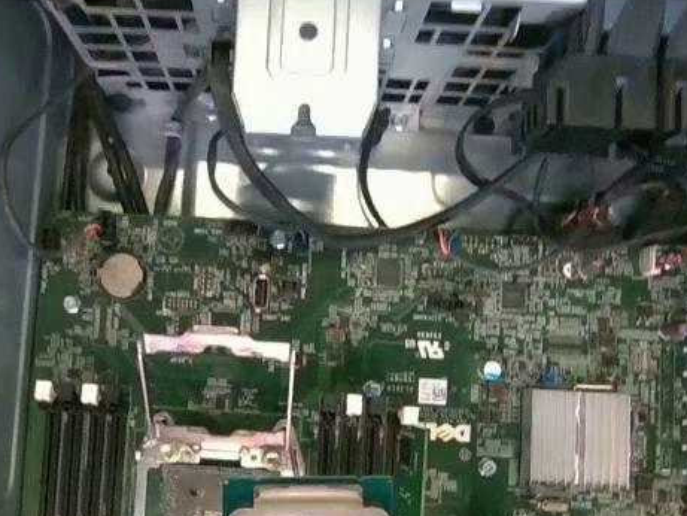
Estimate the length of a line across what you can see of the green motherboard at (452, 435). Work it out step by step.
Actual size ≈ 29.8 cm
Opposite edges: (31, 410), (684, 450)
Size in pixels = √((684 − 31)² + (450 − 410)²) = 654 px
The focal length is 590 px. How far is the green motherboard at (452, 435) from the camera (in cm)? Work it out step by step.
Distance from the camera = focal length × actual size ÷ size in pixels = 590 × 29.8 ÷ 654 = 26.9 cm
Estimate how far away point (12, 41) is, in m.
0.242
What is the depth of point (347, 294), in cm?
27.3
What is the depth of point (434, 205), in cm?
28.9
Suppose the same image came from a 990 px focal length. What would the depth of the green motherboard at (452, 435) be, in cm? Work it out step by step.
Distance from the camera = focal length × actual size ÷ size in pixels = 990 × 29.8 ÷ 654 = 45.1 cm
